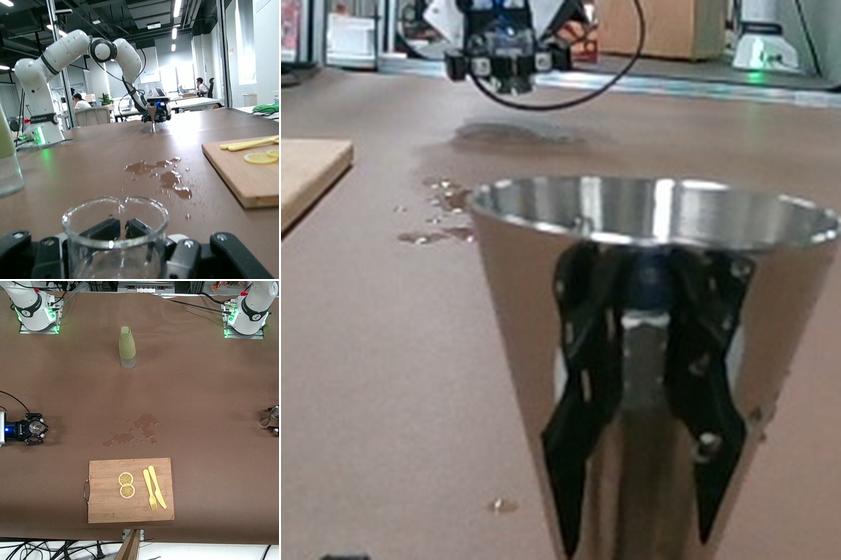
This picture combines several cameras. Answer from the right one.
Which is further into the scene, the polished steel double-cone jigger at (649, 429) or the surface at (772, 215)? I'd go with the surface at (772, 215).
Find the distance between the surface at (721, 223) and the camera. Somewhere near 14.3cm.
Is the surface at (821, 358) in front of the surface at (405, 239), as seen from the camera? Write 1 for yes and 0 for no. 1
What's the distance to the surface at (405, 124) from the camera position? 118.2cm, roughly.
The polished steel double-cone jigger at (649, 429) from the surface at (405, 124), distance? My estimate is 109.4cm.
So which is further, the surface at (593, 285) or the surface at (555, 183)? The surface at (555, 183), I'd say.
